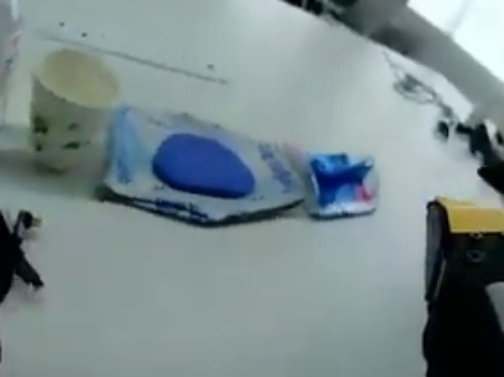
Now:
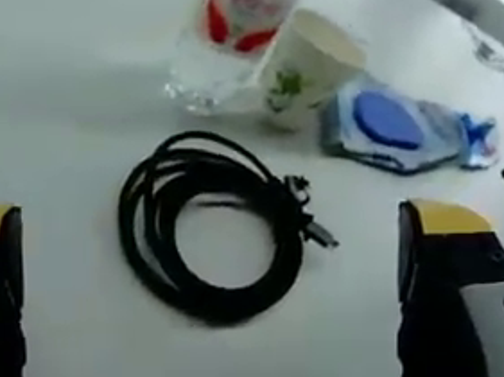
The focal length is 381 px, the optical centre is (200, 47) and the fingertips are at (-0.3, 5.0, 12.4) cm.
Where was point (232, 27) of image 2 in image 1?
out of view
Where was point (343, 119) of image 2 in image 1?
[125, 162]
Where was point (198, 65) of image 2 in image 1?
out of view
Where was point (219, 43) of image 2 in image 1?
out of view
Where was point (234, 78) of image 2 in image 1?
out of view
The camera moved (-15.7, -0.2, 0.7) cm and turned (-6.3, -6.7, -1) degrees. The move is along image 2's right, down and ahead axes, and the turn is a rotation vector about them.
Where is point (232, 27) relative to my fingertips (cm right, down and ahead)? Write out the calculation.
In image 1: out of view, so can't triangulate
Depth by eye ≈ 22.9 cm
Right of the camera = (x − centre x) × depth ÷ focal length = (232 − 200) × 22.9 ÷ 381 = 1.9 cm
Down from the camera = (y − centre y) × depth ÷ focal length = (27 − 47) × 22.9 ÷ 381 = -1.2 cm
From the fingertips = (right, down, depth) − fingertips = (1.9, -1.2, 22.9) − (-0.3, 5.0, 12.4) = (2.2, -6.2, 10.5) cm
Between the fingers? no
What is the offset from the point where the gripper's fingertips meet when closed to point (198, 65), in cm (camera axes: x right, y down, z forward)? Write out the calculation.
In image 1: out of view, so can't triangulate
Depth by eye ≈ 25.1 cm
Right of the camera = (x − centre x) × depth ÷ focal length = (198 − 200) × 25.1 ÷ 381 = -0.1 cm
Down from the camera = (y − centre y) × depth ÷ focal length = (65 − 47) × 25.1 ÷ 381 = 1.2 cm
From the fingertips = (right, down, depth) − fingertips = (-0.1, 1.2, 25.1) − (-0.3, 5.0, 12.4) = (0.2, -3.8, 12.7) cm
Between the fingers? no
